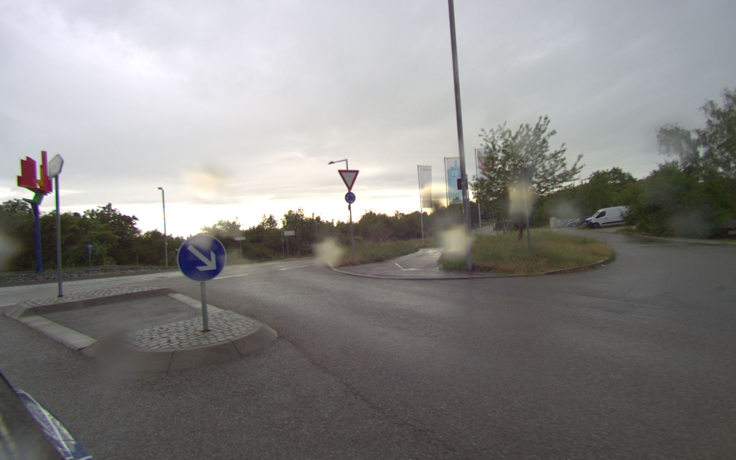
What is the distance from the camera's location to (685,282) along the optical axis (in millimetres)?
8446

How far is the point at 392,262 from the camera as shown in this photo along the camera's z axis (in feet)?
52.6

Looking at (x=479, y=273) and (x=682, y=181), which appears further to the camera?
(x=682, y=181)

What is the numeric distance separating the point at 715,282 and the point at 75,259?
52.3 m

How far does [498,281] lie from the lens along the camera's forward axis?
916 cm

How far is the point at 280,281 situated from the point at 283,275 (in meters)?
1.56

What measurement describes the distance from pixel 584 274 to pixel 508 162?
14814mm

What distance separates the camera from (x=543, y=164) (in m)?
21.8

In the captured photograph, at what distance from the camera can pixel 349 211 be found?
3507 cm

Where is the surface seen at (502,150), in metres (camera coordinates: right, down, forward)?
(7.82, -4.54, 23.24)

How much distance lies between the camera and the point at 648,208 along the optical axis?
32.7m

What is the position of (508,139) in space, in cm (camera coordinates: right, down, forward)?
(847, -532, 2402)

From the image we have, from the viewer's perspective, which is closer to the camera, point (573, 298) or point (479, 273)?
point (573, 298)

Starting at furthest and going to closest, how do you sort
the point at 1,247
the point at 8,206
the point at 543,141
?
the point at 8,206, the point at 1,247, the point at 543,141

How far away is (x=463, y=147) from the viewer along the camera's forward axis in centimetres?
1052

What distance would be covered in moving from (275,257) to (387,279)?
46.8 m

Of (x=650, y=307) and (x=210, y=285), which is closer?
(x=650, y=307)

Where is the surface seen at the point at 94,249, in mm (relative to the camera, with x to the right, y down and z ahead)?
(-29100, 2058, 42602)

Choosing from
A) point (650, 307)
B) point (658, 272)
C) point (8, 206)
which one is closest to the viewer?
point (650, 307)

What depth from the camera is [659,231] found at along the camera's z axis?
32052mm

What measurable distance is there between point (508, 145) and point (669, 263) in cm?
1359

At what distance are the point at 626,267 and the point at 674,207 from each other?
86.3 ft

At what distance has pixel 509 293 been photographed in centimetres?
776
